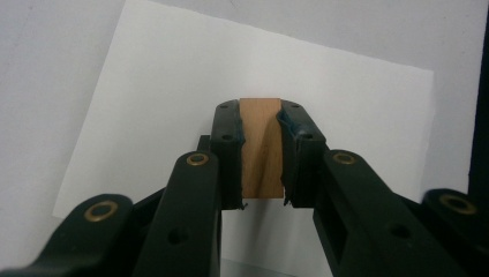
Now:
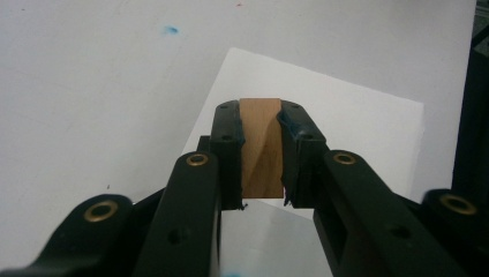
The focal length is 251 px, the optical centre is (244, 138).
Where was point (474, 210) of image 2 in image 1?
on the gripper
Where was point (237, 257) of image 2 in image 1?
out of view
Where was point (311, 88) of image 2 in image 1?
[262, 60]
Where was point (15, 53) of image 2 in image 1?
out of view
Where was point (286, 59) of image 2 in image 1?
[218, 14]
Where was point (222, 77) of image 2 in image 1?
[114, 55]
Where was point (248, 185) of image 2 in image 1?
on the gripper
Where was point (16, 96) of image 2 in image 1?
out of view
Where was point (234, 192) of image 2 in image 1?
on the gripper
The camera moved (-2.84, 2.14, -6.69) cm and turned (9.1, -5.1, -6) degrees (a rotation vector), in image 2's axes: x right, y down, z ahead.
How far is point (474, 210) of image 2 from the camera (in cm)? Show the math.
Match in image 1: it moves with the camera, so can't triangulate
Depth ≈ 6.2 cm
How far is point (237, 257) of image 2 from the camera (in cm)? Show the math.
Match in image 1: out of view, so can't triangulate
Depth ≈ 15.4 cm
